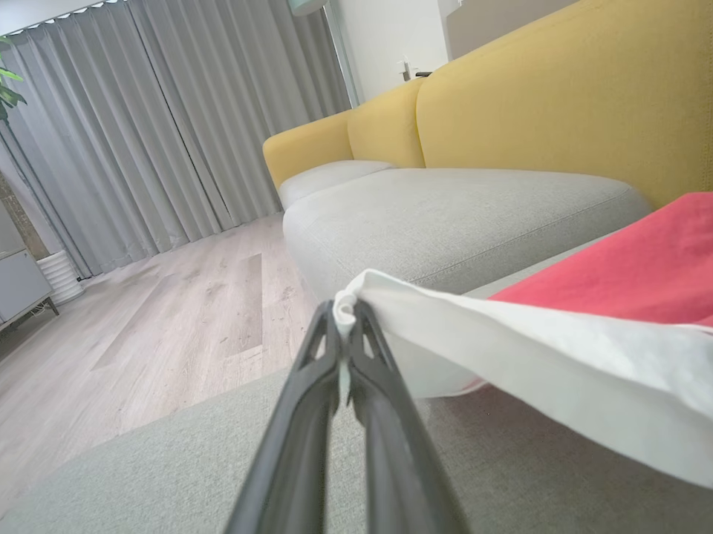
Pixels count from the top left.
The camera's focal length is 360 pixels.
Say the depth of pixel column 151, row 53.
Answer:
9.7 feet
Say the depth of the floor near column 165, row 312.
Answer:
5.8 feet
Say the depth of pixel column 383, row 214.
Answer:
2.6 feet
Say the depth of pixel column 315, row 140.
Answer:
8.6 feet
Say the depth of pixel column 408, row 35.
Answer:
6.5 feet
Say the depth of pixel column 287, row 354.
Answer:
3.5 feet
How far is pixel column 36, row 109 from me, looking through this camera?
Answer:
9.4 feet
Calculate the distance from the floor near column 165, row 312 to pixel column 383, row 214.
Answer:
4.7 feet
